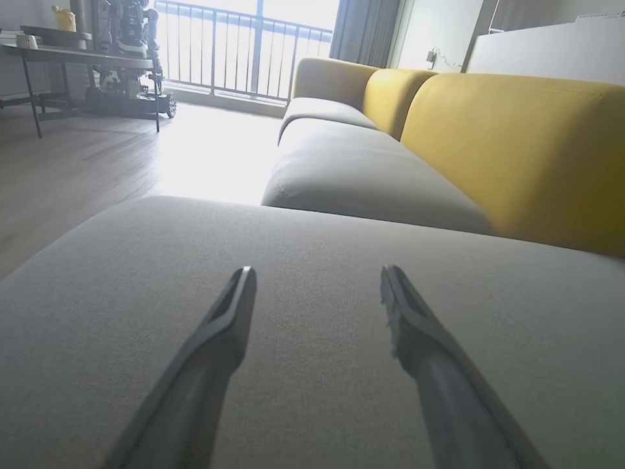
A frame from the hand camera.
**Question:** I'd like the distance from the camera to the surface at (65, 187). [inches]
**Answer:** That's 52.0 inches.

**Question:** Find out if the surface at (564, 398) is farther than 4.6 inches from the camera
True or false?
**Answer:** true

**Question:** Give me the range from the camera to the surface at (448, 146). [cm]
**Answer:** 114.5 centimetres or so.

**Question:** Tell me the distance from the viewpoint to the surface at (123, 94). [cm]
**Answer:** I'd estimate 255.5 centimetres.

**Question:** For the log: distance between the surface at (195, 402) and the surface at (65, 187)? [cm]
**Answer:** roughly 162.9 centimetres

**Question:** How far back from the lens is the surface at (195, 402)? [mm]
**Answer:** Its depth is about 63 millimetres.

